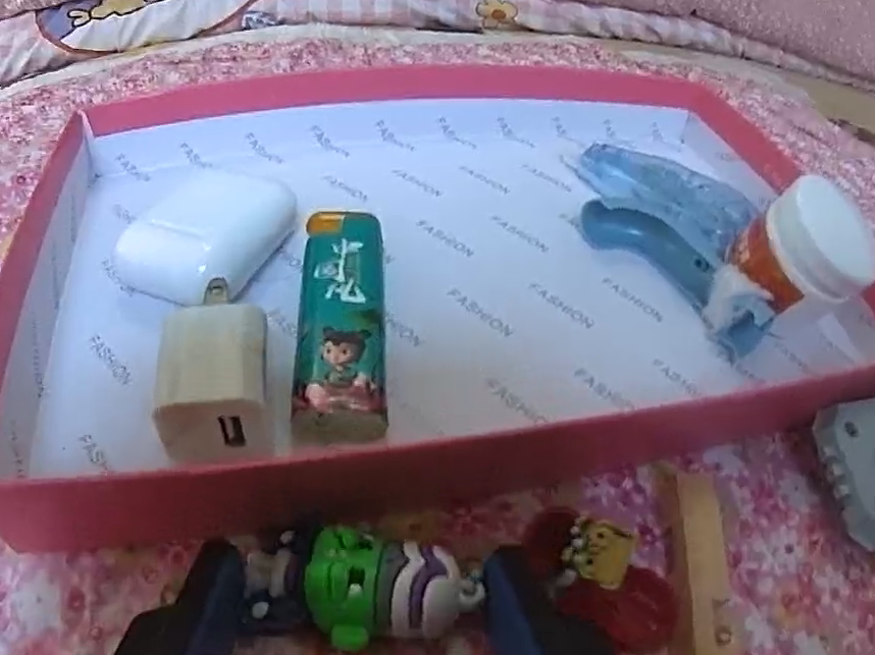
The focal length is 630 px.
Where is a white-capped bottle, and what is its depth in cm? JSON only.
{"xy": [804, 257], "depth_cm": 14.7}
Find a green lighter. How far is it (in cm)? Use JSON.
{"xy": [342, 328], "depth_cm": 15.9}
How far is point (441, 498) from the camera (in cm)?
13.5
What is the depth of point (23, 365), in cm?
15.0
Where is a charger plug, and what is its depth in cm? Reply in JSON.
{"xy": [214, 384], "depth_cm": 13.0}
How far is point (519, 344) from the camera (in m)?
0.171
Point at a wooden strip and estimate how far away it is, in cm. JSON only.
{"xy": [707, 588], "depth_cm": 11.7}
